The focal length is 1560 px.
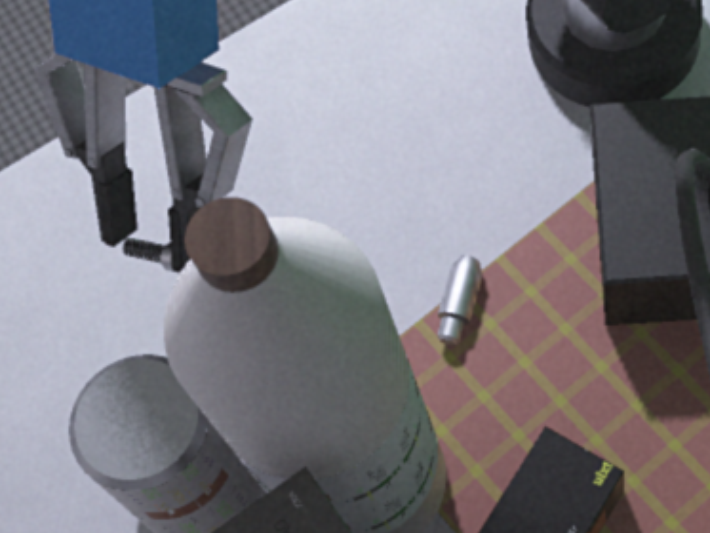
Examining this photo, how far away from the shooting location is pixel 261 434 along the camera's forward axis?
0.618m

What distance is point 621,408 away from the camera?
82.5cm

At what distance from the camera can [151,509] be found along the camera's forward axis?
0.758 metres

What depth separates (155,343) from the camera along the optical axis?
88.6cm

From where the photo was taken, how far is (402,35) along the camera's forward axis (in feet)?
3.086

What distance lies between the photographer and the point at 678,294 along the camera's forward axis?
0.802 metres

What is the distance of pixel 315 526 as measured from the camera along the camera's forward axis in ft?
2.083

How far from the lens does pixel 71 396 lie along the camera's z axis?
34.68 inches
